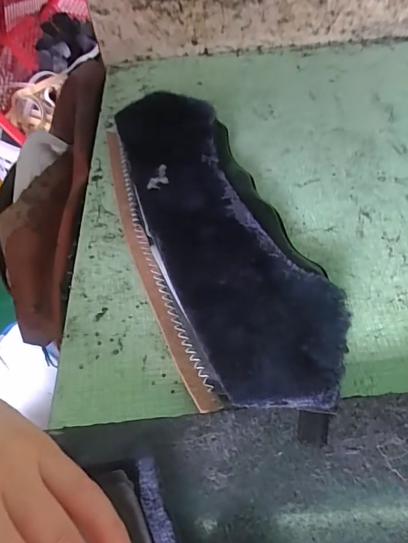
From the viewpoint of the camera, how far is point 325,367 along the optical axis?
18.8cm

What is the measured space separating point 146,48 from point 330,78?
0.211m

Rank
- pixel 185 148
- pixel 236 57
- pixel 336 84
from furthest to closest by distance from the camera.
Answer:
pixel 236 57 → pixel 336 84 → pixel 185 148

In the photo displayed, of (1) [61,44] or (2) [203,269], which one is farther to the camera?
(1) [61,44]

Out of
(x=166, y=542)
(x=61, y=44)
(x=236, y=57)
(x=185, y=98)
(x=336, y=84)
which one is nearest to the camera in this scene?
(x=166, y=542)

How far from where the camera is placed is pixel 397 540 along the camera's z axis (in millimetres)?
156

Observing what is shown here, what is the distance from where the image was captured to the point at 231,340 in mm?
214

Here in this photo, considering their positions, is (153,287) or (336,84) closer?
(153,287)

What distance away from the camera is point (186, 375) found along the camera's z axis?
8.36 inches

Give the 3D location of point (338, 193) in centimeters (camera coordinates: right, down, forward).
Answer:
(11.1, -6.3, 31.7)

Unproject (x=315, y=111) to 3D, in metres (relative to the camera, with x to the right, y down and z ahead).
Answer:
(0.110, -0.158, 0.387)

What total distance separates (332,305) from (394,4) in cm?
40.4

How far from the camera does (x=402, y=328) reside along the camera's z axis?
0.792 feet

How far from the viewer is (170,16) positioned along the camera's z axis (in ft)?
1.414

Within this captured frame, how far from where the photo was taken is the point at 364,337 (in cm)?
23.9

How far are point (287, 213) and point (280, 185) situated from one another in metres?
0.030

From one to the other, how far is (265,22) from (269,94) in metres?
0.100

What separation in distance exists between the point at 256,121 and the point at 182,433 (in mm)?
301

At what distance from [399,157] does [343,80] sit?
0.426ft

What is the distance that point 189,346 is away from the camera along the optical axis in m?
0.228

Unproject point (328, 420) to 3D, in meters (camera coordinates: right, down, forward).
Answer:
(0.063, 0.075, 0.187)

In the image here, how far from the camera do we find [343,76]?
417 millimetres

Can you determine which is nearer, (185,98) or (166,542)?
(166,542)
